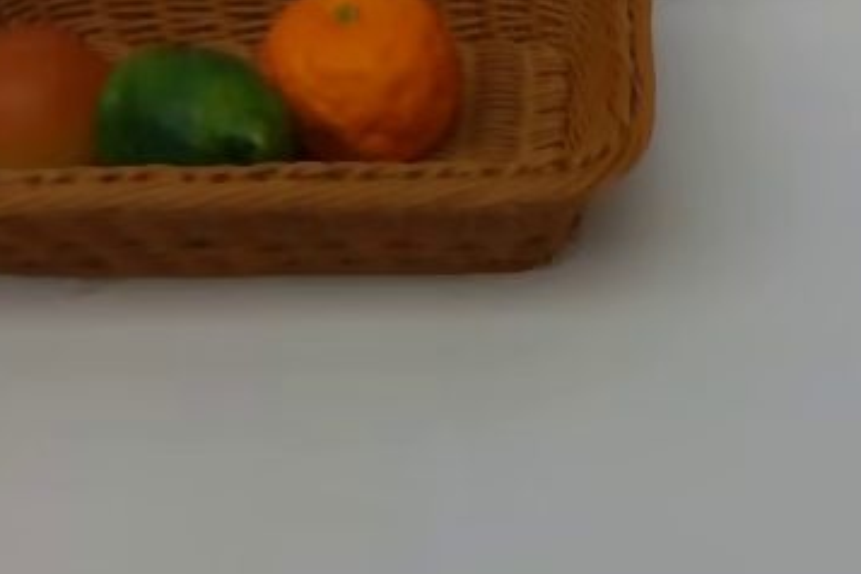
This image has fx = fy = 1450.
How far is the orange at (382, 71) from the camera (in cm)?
56.3
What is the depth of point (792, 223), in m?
0.572
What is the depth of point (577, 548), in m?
0.465
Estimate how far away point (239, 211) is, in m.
0.494
